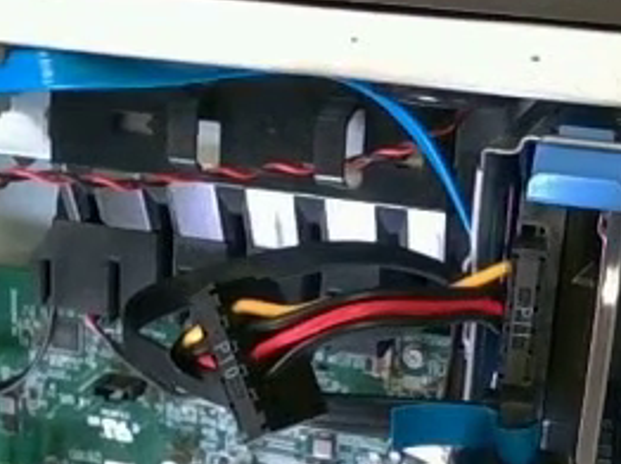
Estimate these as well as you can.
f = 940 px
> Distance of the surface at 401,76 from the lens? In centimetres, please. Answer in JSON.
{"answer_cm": 14.6}
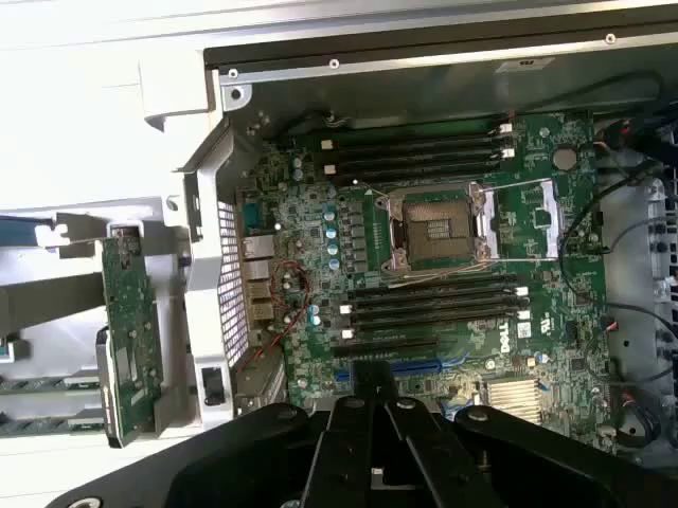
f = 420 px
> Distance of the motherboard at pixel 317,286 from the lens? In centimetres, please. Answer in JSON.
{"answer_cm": 36.1}
